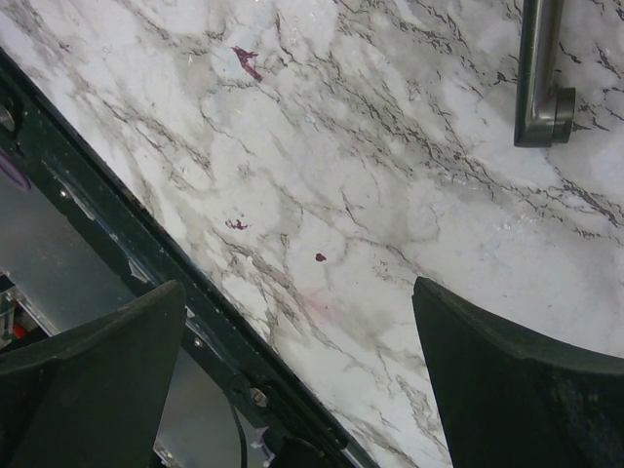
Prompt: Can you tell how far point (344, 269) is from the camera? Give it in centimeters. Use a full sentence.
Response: The camera sees point (344, 269) at a depth of 29.2 cm.

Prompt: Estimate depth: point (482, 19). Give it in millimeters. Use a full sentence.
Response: The z-distance from the camera to point (482, 19) is 174 mm.

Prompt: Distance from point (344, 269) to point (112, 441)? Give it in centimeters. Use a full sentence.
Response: The 3D distance between point (112, 441) and point (344, 269) comes to 21.4 cm.

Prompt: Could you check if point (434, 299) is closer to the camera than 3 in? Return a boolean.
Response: False

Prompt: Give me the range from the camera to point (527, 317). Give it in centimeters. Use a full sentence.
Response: The depth of point (527, 317) is 23.4 cm.

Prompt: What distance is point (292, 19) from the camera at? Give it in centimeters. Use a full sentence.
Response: The estimated depth of point (292, 19) from the camera is 21.9 cm.

